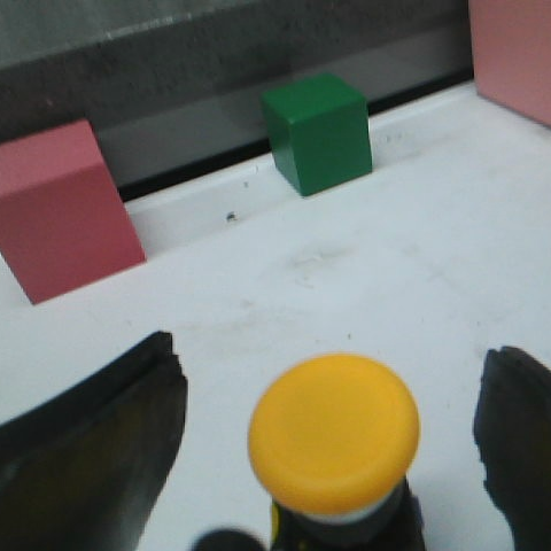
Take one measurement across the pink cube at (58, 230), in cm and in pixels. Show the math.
Actual size ~ 8.2 cm
Edge pixels: (22, 139), (80, 284)
Size in pixels = sqrt((80 - 22)**2 + (284 - 139)**2) = 156 px
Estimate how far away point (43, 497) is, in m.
0.069
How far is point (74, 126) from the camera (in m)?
0.307
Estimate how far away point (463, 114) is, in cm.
39.6
